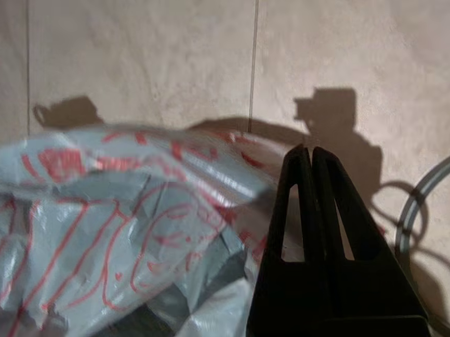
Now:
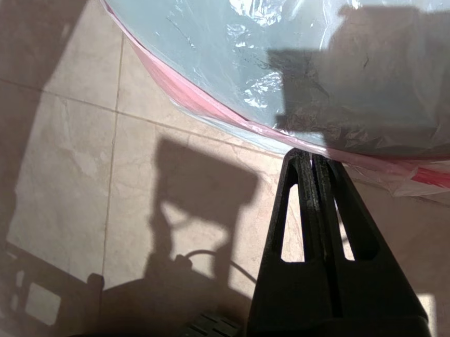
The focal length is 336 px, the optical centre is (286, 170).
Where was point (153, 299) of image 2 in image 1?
out of view
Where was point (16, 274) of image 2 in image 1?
out of view
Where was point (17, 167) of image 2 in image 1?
out of view
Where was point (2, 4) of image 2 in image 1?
out of view
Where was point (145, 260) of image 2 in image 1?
out of view
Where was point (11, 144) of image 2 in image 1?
out of view
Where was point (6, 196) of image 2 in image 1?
out of view
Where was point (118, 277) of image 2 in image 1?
out of view
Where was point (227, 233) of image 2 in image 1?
out of view
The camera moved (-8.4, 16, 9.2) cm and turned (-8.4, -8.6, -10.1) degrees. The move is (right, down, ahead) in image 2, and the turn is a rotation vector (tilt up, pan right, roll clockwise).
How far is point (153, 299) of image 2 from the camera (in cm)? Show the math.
In image 1: out of view, so can't triangulate
Depth by eye ~ 49.5 cm
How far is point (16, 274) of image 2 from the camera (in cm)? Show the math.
In image 1: out of view, so can't triangulate
Depth by eye ~ 57.6 cm
